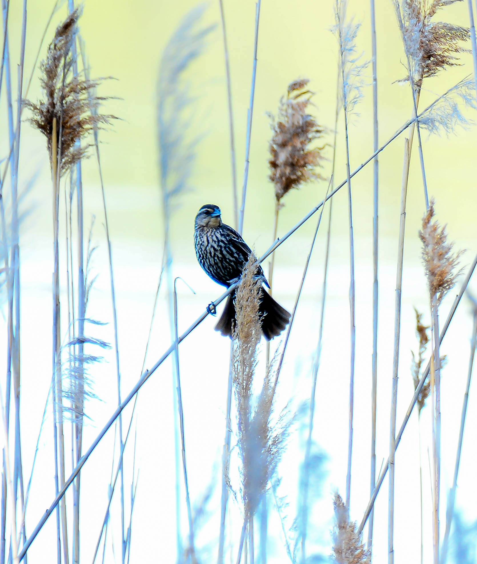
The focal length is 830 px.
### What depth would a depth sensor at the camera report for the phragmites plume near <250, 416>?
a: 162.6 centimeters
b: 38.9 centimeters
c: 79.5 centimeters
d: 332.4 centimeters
c

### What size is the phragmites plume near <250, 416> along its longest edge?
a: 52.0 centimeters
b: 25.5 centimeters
b

